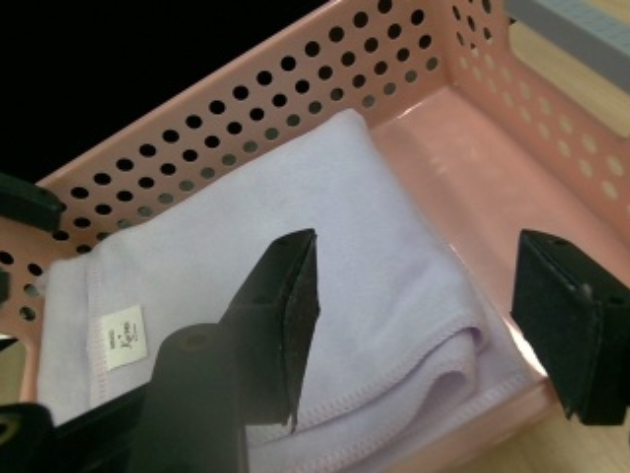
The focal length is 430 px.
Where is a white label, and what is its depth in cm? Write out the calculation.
Pixel: (123, 328)
Edge pixels: (104, 341), (145, 334)
Span in the image = sqrt((145 - 104)^2 + (341 - 334)^2) = 42 px
Actual span ≈ 1.9 cm
Depth = focal length * actual span / span in the image = 430 * 1.9 / 42 = 19.5 cm
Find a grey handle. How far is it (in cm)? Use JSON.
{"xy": [621, 54], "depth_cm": 14.1}
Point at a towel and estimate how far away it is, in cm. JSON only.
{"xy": [416, 363], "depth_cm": 15.7}
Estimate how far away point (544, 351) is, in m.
0.09
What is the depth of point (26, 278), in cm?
23.0
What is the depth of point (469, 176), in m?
0.23
